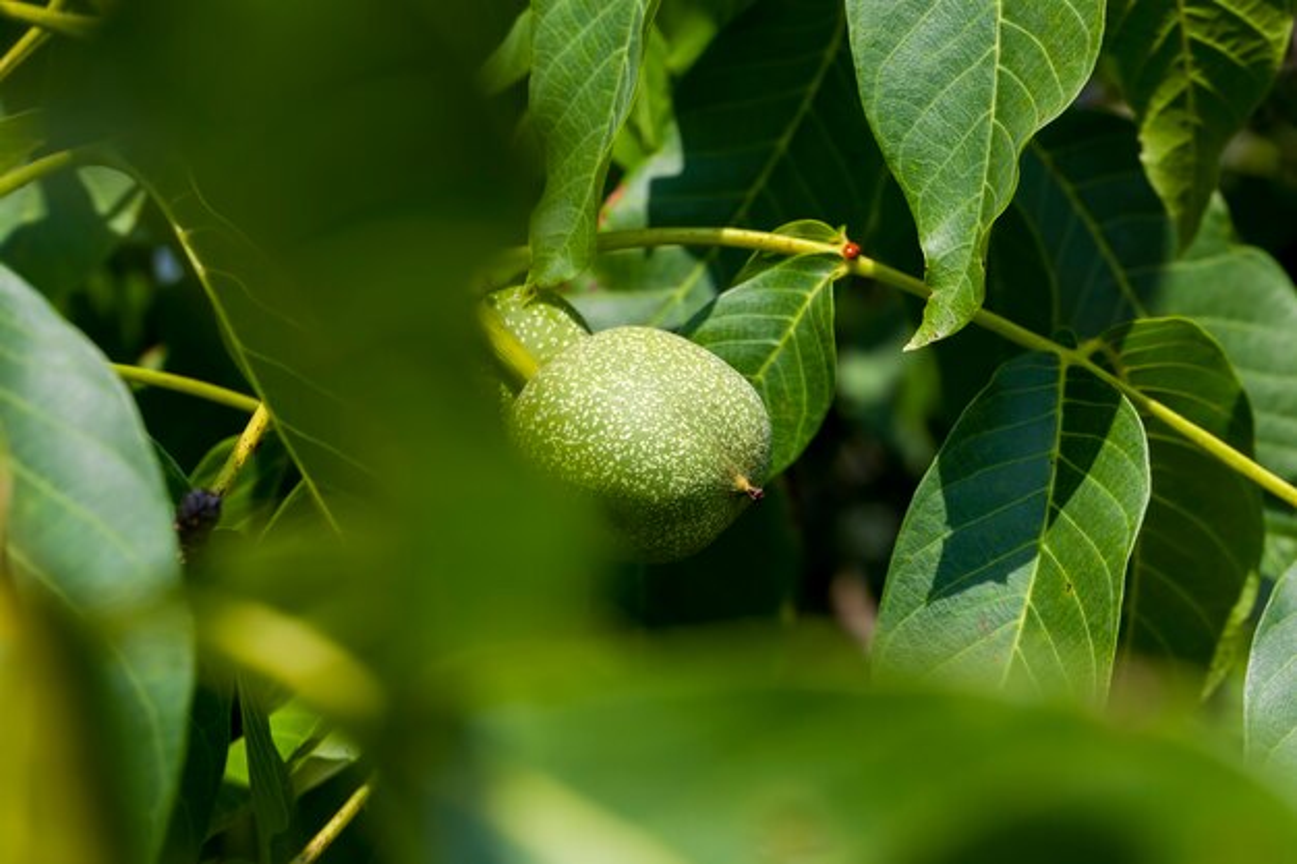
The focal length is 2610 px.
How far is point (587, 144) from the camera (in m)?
0.489
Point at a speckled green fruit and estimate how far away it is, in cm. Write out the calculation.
Pixel: (649, 436)
Opposite edges: (537, 373), (759, 496)
Span in the image = √((759 - 537)² + (496 - 373)²) = 254 px
True span ≈ 4.6 cm
Depth = focal length · true span / span in the image = 2610 · 4.6 / 254 = 47.3 cm
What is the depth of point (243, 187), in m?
0.278
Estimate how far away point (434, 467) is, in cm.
28.1
